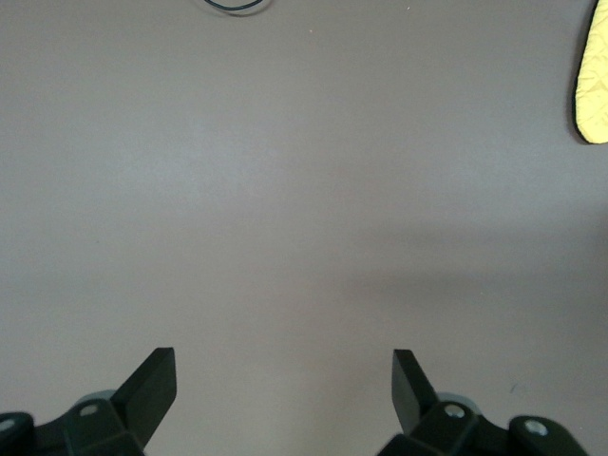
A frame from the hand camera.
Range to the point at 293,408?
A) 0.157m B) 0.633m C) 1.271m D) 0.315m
B)
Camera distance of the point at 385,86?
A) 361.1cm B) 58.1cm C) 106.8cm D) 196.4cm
B)
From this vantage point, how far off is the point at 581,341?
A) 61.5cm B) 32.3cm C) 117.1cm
A)
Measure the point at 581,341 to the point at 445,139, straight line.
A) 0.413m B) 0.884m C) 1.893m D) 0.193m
A)
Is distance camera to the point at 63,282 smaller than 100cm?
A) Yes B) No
A)
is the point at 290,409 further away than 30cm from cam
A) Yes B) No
A)
